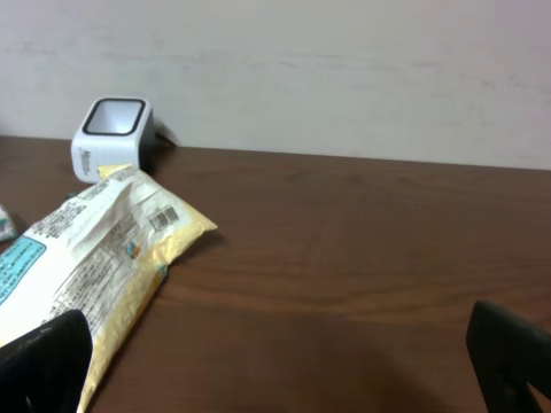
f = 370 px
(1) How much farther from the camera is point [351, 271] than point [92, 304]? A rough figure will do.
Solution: 106 mm
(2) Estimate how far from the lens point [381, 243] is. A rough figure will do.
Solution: 408 mm
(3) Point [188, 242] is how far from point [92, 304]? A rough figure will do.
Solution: 108 mm
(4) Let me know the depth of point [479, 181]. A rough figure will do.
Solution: 548 mm
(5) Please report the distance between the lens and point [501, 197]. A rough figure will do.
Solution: 509 mm
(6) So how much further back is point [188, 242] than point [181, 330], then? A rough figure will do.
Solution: 52 mm
